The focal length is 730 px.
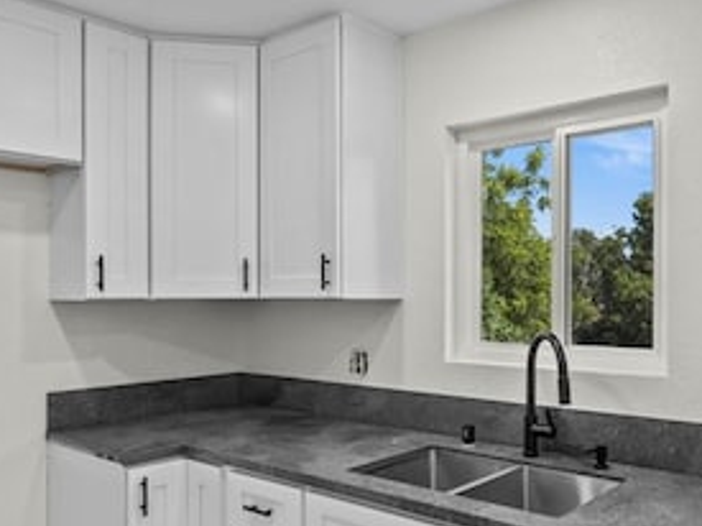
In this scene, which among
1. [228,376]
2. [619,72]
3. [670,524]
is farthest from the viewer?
[228,376]

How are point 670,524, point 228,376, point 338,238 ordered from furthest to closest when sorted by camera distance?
point 228,376 → point 338,238 → point 670,524

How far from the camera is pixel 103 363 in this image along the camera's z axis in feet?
9.90

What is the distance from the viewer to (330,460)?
2.21 meters

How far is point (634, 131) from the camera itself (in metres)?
2.17

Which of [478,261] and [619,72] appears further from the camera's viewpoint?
[478,261]

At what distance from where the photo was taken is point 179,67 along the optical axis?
114 inches

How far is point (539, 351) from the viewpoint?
91.2 inches

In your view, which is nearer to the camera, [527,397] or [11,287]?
[527,397]

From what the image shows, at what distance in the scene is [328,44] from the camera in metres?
2.61

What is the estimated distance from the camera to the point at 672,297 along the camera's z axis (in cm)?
197

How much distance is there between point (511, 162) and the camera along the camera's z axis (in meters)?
2.53

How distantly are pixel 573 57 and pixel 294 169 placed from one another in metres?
1.07

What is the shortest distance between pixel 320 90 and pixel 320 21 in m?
0.24

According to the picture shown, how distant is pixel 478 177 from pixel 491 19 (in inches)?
21.2

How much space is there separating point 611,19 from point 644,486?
1.35 m

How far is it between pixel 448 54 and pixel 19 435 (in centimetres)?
200

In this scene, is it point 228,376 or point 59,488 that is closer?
point 59,488

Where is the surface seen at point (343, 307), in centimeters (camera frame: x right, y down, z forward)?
(-1, 18, 298)

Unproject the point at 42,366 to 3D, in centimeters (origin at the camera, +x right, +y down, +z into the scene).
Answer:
(-107, 37, 288)

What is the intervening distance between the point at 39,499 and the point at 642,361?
2.16 meters

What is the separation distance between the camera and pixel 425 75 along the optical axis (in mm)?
2690

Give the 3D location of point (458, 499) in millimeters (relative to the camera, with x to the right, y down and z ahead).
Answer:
(268, 581, 1771)
